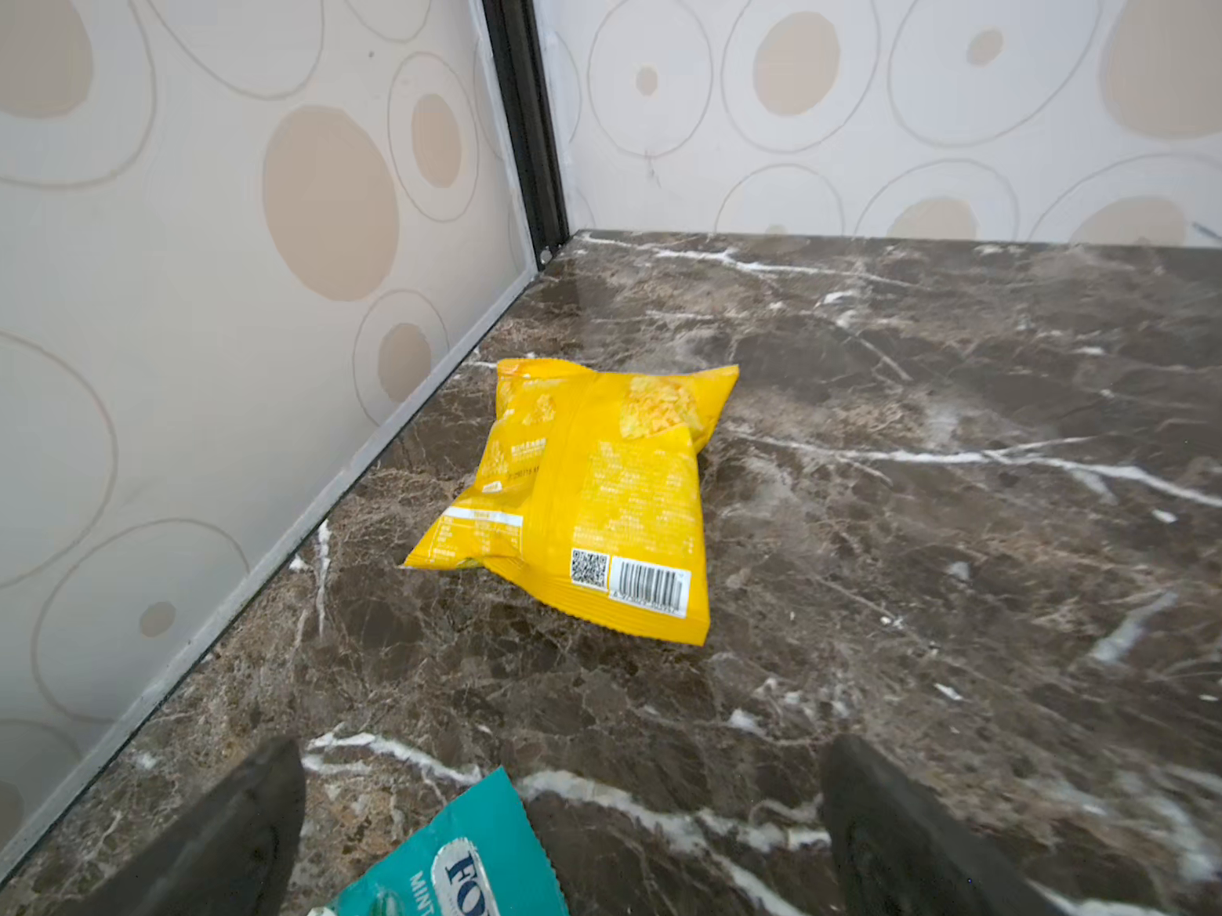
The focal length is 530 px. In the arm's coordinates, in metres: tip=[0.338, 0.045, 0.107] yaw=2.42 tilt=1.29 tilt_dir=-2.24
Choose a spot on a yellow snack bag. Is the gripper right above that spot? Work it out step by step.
Yellow snack bag: pixel (590, 504)
Where the gripper would land: (607, 897)
Gap right in the picture ~ 0.005 m (measured parallel to the ground, though from here the point appears left of the landing spot)
Gap up in the picture ~ 0.115 m
Picture right, in the arm's axes = (cos(yaw), sin(yaw)) = (cos(2.42), sin(2.42)) = (-0.751, 0.661)
Picture up, in the arm's axes = (-sin(yaw), cos(yaw)) = (-0.661, -0.751)
Move = gap right * picture right + gap up * picture up = 0.005 * (-0.751, 0.661) + 0.115 * (-0.661, -0.751) = (-0.080, -0.083) m
New position = tip + move = (0.338, 0.045) + (-0.080, -0.083) = (0.258, -0.038) m
Length of the move = sqrt((-0.080)**2 + (-0.083)**2) = 0.115 m
Lined up (within 0.02 m)? 0.115 >= 0.02, so no
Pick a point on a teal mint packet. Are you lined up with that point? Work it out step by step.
Teal mint packet: pixel (467, 870)
Where the gripper would land: (607, 897)
Gap right in the picture ~ -0.042 m
Gap up in the picture ~ 0.007 m
Picture right, in the arm's axes = (cos(yaw), sin(yaw)) = (cos(2.42), sin(2.42)) = (-0.751, 0.661)
Picture up, in the arm's axes = (-sin(yaw), cos(yaw)) = (-0.661, -0.751)
Move = gap right * picture right + gap up * picture up = -0.042 * (-0.751, 0.661) + 0.007 * (-0.661, -0.751) = (0.027, -0.033) m
New position = tip + move = (0.338, 0.045) + (0.027, -0.033) = (0.365, 0.012) m
Length of the move = sqrt(0.027**2 + (-0.033)**2) = 0.043 m
Lined up (within 0.02 m)? 0.043 >= 0.02, so no
